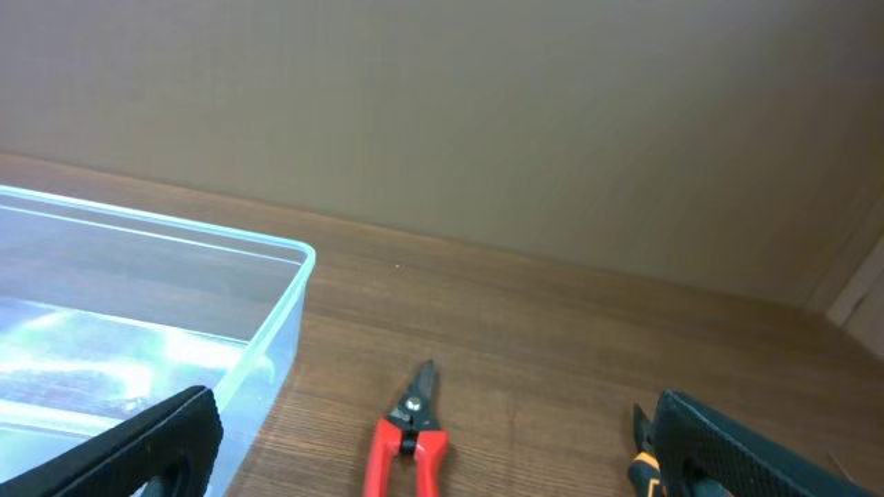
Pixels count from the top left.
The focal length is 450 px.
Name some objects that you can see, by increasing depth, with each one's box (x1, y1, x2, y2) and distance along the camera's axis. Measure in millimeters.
1. red pruning shears: [363, 360, 448, 497]; 309 mm
2. clear plastic bin: [0, 185, 315, 496]; 369 mm

